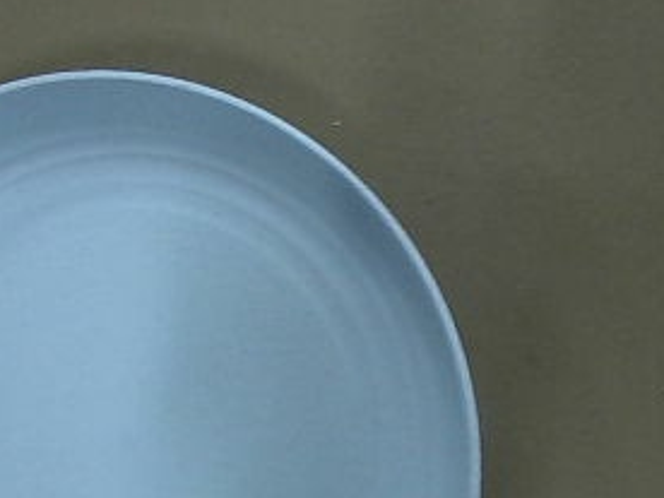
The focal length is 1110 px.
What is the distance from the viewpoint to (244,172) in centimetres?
34.6

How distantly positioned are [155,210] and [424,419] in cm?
10.7

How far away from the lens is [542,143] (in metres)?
0.339

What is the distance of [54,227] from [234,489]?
101 millimetres

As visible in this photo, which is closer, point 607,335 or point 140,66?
point 607,335

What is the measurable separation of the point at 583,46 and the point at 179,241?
140 mm

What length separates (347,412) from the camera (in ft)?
1.128

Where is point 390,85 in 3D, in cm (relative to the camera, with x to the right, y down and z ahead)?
(1.9, -5.2, 35.0)

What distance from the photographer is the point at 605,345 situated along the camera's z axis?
33.4 centimetres

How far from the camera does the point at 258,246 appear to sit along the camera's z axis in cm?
35.0

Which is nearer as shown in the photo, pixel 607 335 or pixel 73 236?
pixel 607 335

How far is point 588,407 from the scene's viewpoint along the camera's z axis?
33.5 cm

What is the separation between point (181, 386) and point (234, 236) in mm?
50

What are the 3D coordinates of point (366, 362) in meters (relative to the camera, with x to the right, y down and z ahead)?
(0.011, 0.034, 0.340)

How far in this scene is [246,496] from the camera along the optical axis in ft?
1.159

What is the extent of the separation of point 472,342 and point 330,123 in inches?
3.25

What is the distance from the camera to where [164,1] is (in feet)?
1.201

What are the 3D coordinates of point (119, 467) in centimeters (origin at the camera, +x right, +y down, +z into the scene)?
(-6.7, 6.9, 36.2)

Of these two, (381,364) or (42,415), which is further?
(42,415)

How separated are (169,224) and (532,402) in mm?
127

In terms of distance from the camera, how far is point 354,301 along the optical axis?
1.116 feet
